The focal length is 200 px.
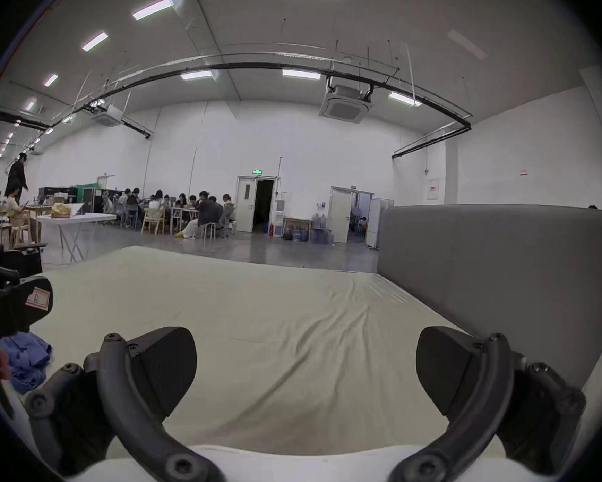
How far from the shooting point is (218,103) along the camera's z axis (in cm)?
632.5

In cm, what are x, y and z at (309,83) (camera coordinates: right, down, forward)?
(26.7, -525.4, 522.7)

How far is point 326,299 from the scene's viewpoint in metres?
0.863

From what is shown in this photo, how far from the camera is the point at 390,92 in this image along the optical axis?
4798 millimetres

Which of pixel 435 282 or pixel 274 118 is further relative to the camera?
pixel 274 118

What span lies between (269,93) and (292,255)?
20.051ft

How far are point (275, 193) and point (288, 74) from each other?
4.204 metres

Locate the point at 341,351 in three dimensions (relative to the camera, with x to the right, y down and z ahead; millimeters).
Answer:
(112, 313, 500)

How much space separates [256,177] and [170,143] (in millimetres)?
4175

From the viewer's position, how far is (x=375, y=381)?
1.231 feet

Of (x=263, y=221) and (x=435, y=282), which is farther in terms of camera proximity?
(x=263, y=221)

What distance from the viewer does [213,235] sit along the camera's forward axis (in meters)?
5.181

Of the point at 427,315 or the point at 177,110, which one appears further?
the point at 177,110

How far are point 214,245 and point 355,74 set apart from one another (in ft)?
19.575

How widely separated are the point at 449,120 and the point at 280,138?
21.910 feet

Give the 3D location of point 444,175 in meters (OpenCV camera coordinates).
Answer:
(5.602, -2.552, 6.133)

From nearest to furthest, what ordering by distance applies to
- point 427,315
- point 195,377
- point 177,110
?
1. point 195,377
2. point 427,315
3. point 177,110

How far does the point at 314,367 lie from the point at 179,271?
34.61 inches

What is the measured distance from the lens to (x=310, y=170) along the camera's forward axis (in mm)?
7106

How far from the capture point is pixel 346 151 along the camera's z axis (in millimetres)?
7063

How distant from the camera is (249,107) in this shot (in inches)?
255.28

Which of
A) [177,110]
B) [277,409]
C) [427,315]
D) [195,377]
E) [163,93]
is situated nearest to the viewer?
[277,409]

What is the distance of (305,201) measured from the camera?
7267 millimetres
